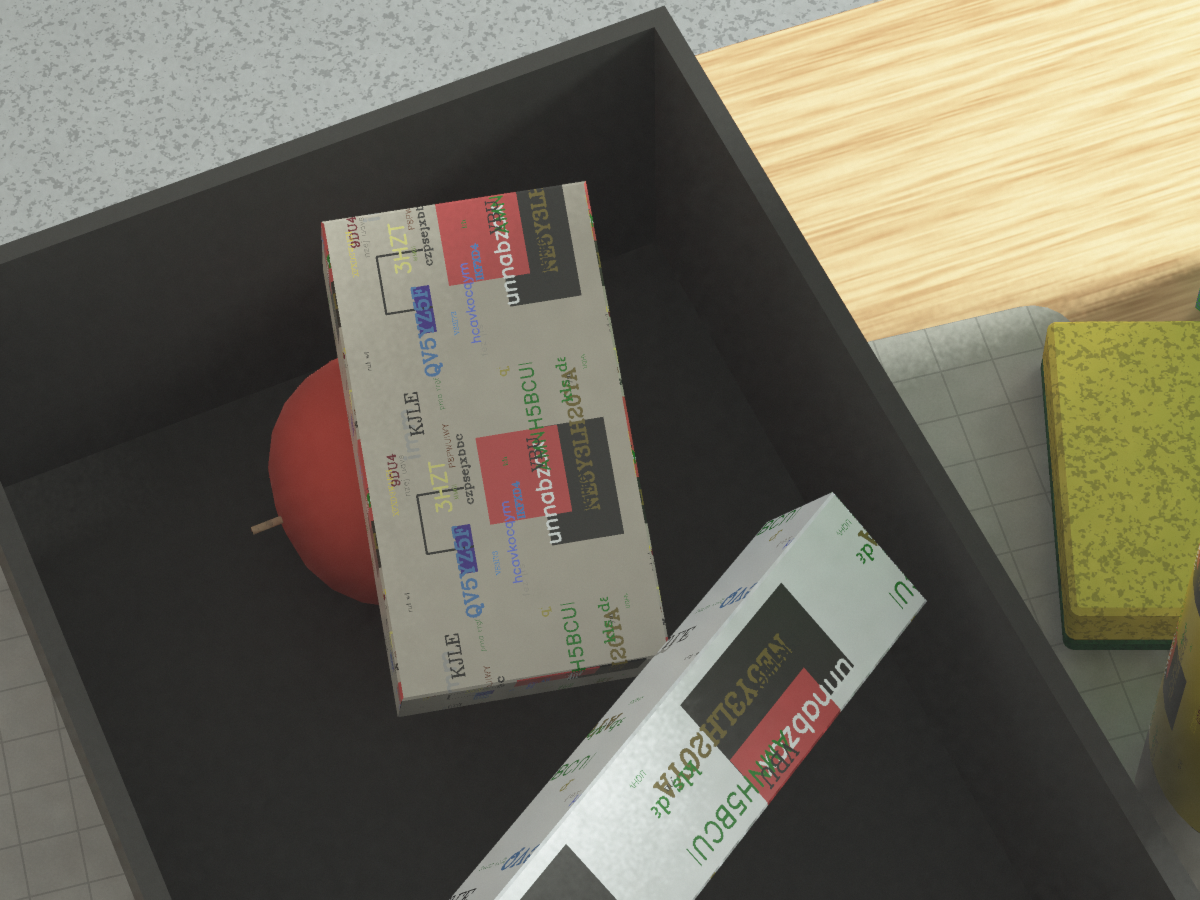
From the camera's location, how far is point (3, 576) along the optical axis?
3.438ft

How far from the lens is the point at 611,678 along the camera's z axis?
955 mm

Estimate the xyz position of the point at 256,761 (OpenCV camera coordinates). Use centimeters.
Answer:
(-11.0, 10.0, 100.6)

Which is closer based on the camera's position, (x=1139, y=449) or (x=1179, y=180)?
(x=1139, y=449)

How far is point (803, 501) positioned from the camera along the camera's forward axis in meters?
1.054

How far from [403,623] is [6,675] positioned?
0.192 m

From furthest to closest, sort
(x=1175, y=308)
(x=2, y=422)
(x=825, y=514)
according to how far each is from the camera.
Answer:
(x=1175, y=308) > (x=2, y=422) > (x=825, y=514)

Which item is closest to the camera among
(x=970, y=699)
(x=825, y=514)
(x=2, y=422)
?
(x=825, y=514)

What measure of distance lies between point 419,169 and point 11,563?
199 millimetres

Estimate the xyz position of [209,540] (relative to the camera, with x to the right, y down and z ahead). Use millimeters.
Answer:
(-130, 30, 1050)

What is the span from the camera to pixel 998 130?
3.749ft

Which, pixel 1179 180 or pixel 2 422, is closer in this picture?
pixel 2 422

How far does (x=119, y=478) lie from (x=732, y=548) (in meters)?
0.209

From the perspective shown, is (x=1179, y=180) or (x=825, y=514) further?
(x=1179, y=180)

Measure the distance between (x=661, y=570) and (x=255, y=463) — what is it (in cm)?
14.4

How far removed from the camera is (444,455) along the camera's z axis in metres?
0.905

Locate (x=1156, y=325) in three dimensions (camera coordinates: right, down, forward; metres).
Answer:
(0.188, -0.042, 1.061)

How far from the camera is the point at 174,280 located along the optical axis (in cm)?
101.2

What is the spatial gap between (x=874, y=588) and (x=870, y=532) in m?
0.093

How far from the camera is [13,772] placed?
100.9 centimetres

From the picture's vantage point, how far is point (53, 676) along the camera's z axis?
896 mm

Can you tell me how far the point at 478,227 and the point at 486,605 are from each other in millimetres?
111

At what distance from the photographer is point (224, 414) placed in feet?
3.533
